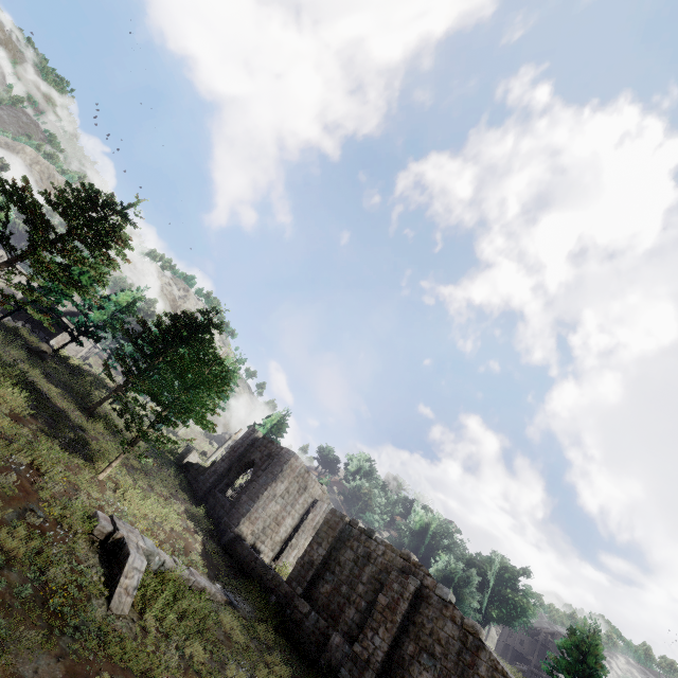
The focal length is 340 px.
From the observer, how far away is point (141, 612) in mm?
10102

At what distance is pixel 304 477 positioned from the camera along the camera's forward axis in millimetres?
24984

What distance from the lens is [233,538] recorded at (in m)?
20.8

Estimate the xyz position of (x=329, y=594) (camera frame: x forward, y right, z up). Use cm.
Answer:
(1652, -44, -1246)

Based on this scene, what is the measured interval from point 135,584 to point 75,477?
5.33m

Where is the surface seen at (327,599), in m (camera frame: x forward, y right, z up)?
(16.42, -0.54, -12.60)

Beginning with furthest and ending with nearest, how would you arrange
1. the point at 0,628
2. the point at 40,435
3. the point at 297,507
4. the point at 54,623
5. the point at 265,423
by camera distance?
the point at 265,423 → the point at 297,507 → the point at 40,435 → the point at 54,623 → the point at 0,628

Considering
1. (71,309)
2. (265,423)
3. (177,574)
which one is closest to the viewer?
(177,574)

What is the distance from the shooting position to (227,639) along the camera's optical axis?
12.0m

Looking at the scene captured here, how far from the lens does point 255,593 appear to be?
54.6 feet

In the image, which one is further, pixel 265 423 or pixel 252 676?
pixel 265 423

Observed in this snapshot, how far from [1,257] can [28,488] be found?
156ft

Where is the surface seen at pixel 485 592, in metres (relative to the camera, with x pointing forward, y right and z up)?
(43.72, 18.92, -32.72)

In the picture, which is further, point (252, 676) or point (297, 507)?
point (297, 507)

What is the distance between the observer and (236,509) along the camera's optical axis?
72.0 feet

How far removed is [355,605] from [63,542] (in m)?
12.3

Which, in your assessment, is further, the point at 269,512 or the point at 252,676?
the point at 269,512

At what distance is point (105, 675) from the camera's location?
735cm

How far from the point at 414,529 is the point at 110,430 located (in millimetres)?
45303

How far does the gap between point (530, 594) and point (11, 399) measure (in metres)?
59.8

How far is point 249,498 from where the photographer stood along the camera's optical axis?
72.8 feet

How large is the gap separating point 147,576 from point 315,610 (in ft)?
28.5

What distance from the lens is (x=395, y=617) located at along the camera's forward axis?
561 inches
